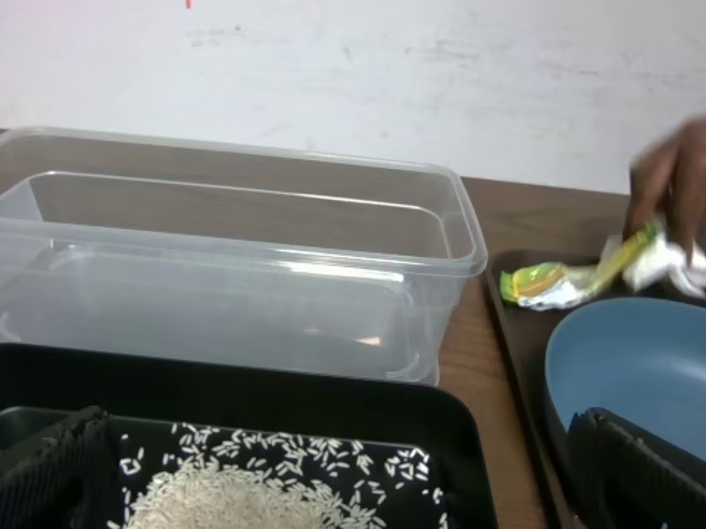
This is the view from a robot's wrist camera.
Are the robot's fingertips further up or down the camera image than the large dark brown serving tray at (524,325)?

Down

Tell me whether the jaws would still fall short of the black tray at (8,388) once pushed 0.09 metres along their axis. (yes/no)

Yes

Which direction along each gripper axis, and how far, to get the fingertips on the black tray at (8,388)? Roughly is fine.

Left 0.18 metres, down 0.10 metres, forward 0.13 metres

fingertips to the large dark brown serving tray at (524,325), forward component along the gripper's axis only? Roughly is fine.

0.23 metres

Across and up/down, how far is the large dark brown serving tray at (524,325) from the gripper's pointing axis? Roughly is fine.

Right 0.14 metres, down 0.13 metres

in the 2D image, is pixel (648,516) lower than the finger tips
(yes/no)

Yes

